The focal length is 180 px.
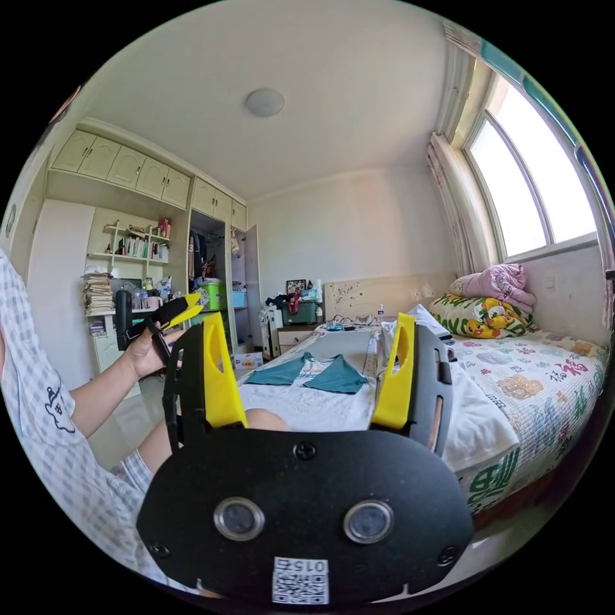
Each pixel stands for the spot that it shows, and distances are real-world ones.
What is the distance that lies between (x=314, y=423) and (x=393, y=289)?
9.537 feet

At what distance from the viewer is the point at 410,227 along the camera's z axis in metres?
2.725

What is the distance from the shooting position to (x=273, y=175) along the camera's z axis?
3.080 meters

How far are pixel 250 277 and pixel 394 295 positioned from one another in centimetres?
294.5

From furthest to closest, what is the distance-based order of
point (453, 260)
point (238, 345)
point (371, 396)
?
point (238, 345) → point (453, 260) → point (371, 396)

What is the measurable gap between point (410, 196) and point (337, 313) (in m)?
2.652

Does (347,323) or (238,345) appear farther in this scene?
(238,345)

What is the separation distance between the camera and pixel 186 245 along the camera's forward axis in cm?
250.2

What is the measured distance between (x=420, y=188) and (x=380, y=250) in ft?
5.294

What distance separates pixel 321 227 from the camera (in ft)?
10.705

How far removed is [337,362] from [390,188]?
349.1cm

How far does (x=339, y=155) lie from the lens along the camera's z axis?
100.92 inches

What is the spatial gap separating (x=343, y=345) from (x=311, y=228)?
2676 millimetres

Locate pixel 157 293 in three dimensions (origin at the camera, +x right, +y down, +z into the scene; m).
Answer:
(-2.487, -0.373, 2.355)

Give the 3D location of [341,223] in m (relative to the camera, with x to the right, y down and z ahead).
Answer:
(0.598, -1.729, 3.135)

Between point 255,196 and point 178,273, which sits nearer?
point 178,273

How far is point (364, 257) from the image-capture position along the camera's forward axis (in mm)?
3040

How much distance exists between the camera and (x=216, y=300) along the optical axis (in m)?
3.146

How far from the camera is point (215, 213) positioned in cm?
300.2

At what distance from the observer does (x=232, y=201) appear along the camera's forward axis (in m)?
3.433

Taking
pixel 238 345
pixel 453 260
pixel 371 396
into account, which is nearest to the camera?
pixel 371 396

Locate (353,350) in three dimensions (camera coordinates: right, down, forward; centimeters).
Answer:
(34.5, 26.4, 136.1)
